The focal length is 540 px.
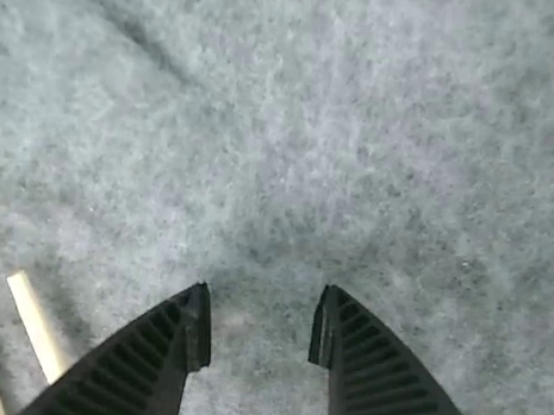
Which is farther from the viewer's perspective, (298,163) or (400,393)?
(298,163)

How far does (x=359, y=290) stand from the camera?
13.2 centimetres

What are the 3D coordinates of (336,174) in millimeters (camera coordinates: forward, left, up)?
(125, -14, 8)

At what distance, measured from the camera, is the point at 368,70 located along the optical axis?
4.79 inches

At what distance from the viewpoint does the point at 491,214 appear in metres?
0.132

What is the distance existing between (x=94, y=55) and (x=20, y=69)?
1.6cm

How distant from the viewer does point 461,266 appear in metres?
0.133

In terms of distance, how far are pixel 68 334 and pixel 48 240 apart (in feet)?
0.077

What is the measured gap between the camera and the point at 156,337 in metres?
0.105

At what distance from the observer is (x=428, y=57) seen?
0.403 ft

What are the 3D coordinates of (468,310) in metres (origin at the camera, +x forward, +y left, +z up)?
(0.136, -0.046, -0.025)

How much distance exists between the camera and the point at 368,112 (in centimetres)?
12.3

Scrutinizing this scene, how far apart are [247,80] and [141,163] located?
0.099ft

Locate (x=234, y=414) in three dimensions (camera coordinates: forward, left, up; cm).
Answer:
(13.5, 1.1, -5.2)

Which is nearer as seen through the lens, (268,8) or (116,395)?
(116,395)

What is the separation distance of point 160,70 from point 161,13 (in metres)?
0.012

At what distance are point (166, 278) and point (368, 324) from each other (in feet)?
0.156

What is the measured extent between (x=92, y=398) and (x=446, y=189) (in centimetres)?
8.9

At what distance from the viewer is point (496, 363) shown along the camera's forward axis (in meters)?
0.139

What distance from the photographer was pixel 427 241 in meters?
0.131

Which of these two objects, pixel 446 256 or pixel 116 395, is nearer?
pixel 116 395
